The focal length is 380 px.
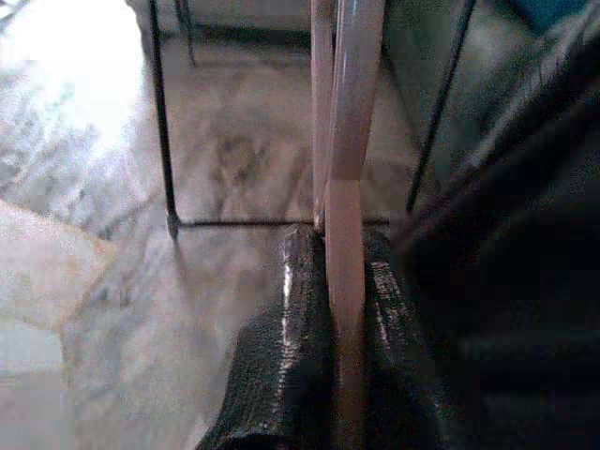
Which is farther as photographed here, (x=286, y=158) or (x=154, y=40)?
(x=286, y=158)

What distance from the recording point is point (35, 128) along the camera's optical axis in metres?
0.930

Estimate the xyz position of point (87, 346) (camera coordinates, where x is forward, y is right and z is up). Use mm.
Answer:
(678, -385, -224)

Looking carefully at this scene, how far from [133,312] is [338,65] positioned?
0.757 metres

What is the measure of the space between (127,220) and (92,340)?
0.264m

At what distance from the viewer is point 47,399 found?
623mm

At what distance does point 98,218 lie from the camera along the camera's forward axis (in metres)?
0.822

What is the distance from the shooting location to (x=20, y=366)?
25.38 inches

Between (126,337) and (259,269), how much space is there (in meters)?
0.286

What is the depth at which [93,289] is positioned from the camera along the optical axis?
0.737 metres

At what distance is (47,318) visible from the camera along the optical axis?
694 millimetres

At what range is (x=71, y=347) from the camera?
0.673 m

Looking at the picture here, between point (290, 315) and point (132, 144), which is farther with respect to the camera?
point (132, 144)

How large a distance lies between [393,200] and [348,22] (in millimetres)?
937

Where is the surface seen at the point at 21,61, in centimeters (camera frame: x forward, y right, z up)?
(105.4, -78.6, 45.5)

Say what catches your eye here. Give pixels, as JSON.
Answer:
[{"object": "pale pink hanger", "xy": [345, 141]}]

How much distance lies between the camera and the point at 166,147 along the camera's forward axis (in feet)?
2.289

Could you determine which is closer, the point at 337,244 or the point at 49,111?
the point at 337,244
